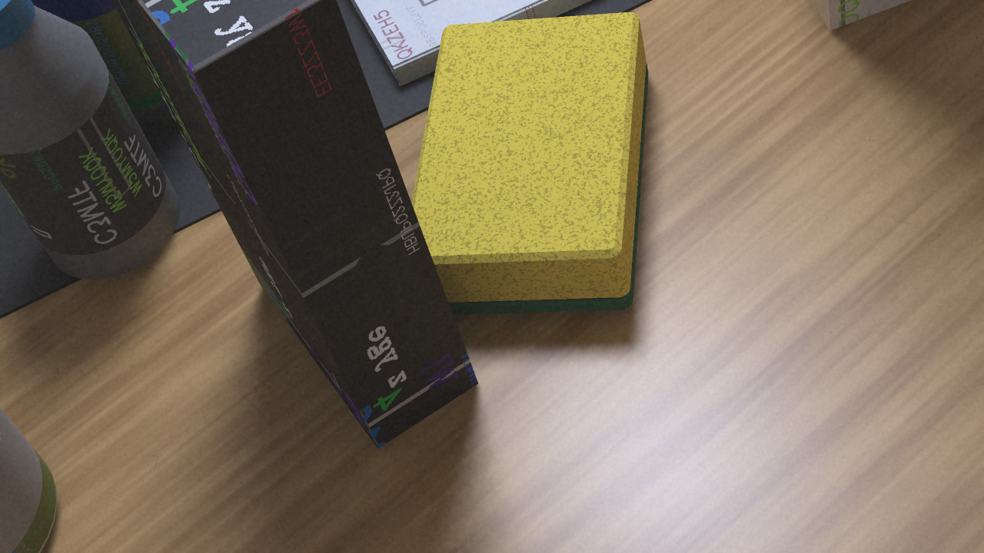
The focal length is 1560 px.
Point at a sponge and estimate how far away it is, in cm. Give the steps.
Pixel: (535, 163)
Opposite edges: (420, 155), (641, 170)
Apparent span = √((641 - 420)² + (170 - 155)²) = 222 px
Real span ≈ 7.7 cm
Depth = focal length × real span / apparent span = 1560 × 7.7 / 222 = 54.1 cm
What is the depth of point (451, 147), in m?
0.538
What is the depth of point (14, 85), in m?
0.507
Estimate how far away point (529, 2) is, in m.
0.605
